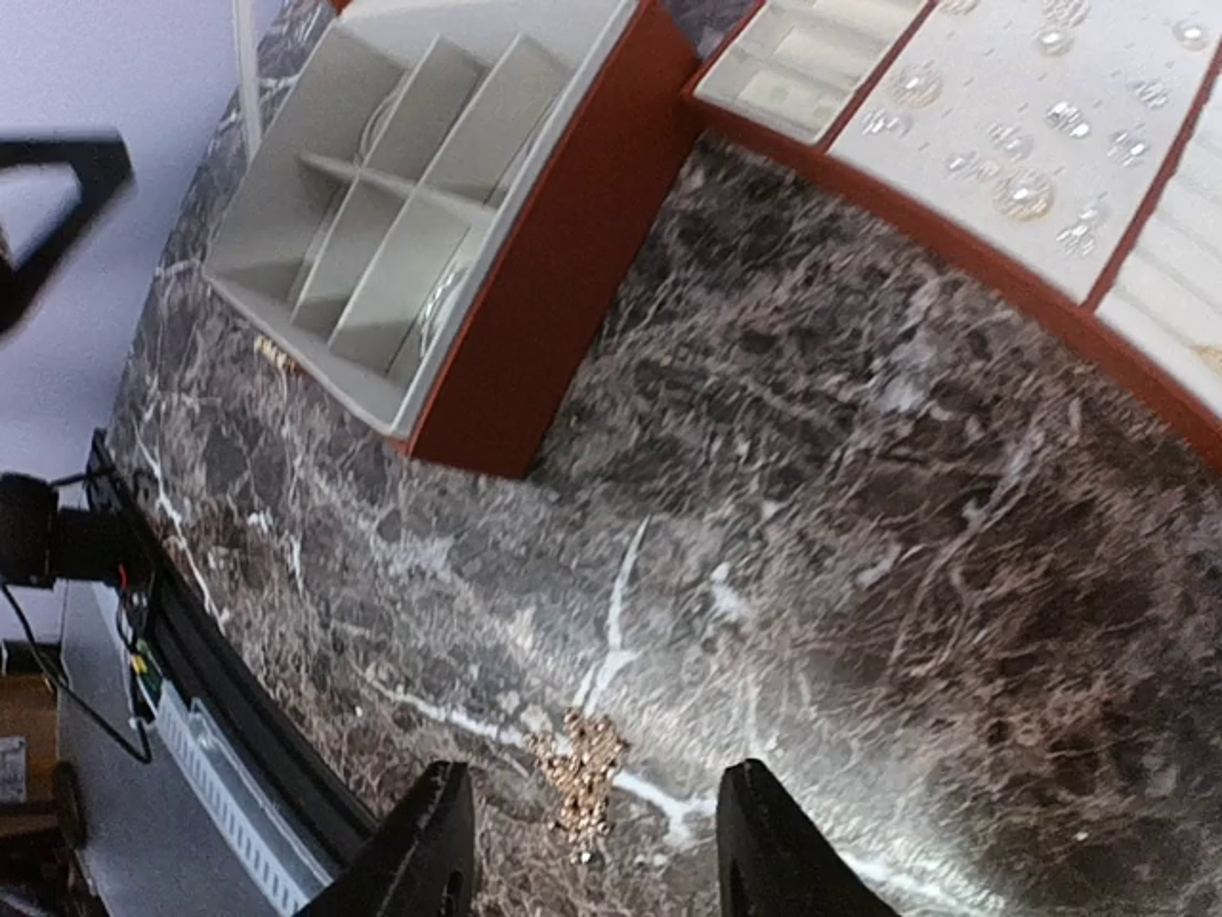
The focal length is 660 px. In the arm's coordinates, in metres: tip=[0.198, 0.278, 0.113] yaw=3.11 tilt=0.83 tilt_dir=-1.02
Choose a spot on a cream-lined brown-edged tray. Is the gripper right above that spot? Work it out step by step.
Cream-lined brown-edged tray: at (1037, 138)
Going straight down, the gripper lands at: (779, 698)
Offset right in the image ≈ 0.098 m
Offset up in the image ≈ 0.147 m
Image right, in the arm's axes = (cos(yaw), sin(yaw)) = (cos(3.11), sin(3.11)) = (-1.000, 0.032)
Image up, in the arm's axes = (-sin(yaw), cos(yaw)) = (-0.032, -1.000)
Move = offset right * image right + offset up * image up = 0.098 * (-1.000, 0.032) + 0.147 * (-0.032, -1.000) = (-0.103, -0.144) m
Target = tip + move = (0.198, 0.278) + (-0.103, -0.144) = (0.095, 0.134) m
Distance to move = sqrt((-0.103)^2 + (-0.144)^2) = 0.177 m
Lined up (within 0.02 m)? 0.177 >= 0.02, so no
